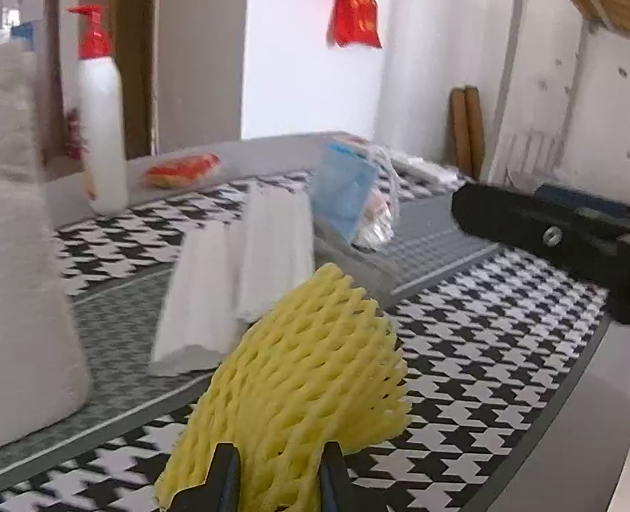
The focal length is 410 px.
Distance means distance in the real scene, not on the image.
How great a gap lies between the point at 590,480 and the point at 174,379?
8.88 inches

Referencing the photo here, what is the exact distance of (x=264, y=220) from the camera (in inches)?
9.01

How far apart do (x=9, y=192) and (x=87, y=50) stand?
26.0 cm

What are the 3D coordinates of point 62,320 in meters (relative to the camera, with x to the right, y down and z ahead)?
(-0.099, 0.021, 0.139)

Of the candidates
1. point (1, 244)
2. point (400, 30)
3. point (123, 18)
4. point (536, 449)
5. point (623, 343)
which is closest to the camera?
point (1, 244)

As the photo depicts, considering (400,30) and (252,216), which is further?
(400,30)

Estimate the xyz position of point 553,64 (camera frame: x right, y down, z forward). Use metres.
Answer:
(1.333, -1.156, 1.879)

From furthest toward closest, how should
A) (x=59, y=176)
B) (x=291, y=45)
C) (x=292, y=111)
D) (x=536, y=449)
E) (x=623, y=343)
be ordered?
(x=59, y=176) → (x=292, y=111) → (x=291, y=45) → (x=623, y=343) → (x=536, y=449)

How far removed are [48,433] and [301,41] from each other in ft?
5.153

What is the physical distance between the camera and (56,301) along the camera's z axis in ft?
0.442

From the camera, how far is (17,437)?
136 mm

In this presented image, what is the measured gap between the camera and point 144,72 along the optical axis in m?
2.402

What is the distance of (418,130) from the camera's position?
2127 millimetres

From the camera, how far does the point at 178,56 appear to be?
5.438 ft

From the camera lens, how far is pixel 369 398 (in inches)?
4.89

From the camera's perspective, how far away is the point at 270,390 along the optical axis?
0.383 ft

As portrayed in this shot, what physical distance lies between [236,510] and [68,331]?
103 millimetres

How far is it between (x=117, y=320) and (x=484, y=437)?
21.1 centimetres

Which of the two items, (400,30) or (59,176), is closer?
(400,30)

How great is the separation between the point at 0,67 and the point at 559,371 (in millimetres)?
316

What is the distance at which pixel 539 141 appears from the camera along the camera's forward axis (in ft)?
5.729

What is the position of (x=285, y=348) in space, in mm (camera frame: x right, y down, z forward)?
(-10, 30, 130)
